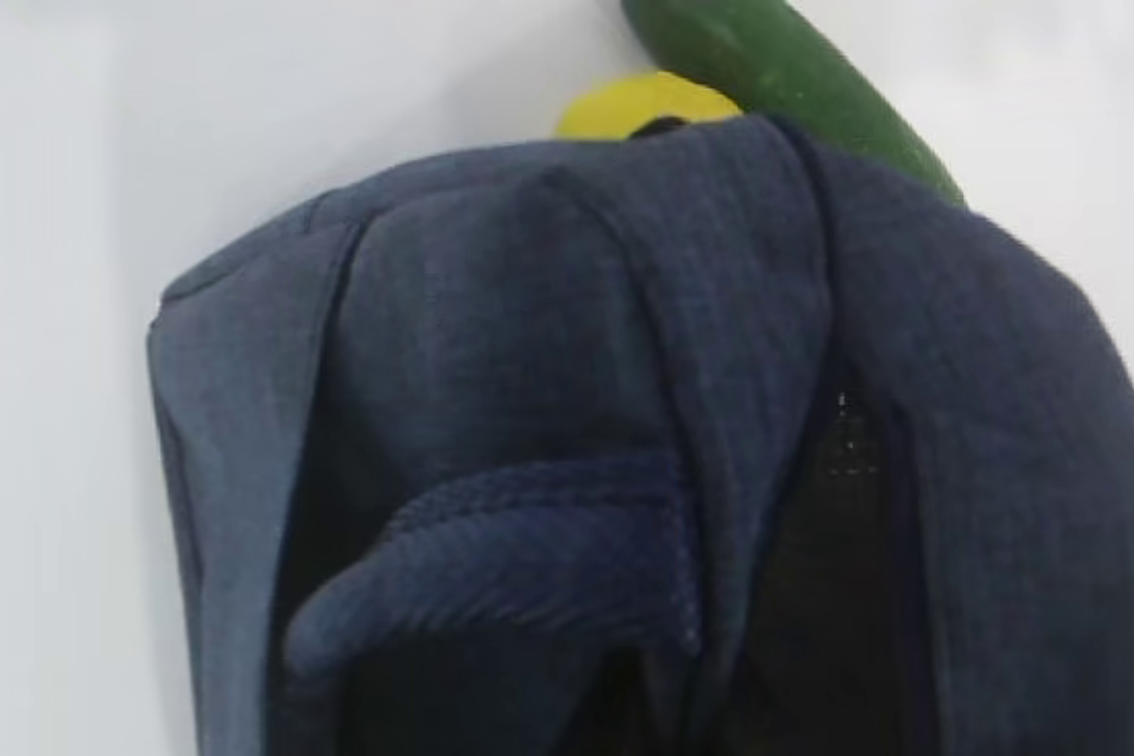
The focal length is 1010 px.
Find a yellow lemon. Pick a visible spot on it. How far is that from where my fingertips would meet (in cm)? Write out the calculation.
Where the fingertips would meet: pixel (676, 726), depth ≈ 12.0 cm
Yellow lemon: pixel (646, 103), depth ≈ 30.4 cm
Ahead = object depth - fingertip depth = 30.4 - 12.0 = 18.4 cm
Right of the fingertips ≈ -0.6 cm
Down from the fingertips ≈ -13.9 cm
Total distance = √(ahead² + right² + down²) = √(18.4² + (-0.6)² + (-13.9)²) = 23.1 cm
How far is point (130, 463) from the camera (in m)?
0.25
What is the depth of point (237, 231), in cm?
25.9
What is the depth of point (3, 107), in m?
0.23
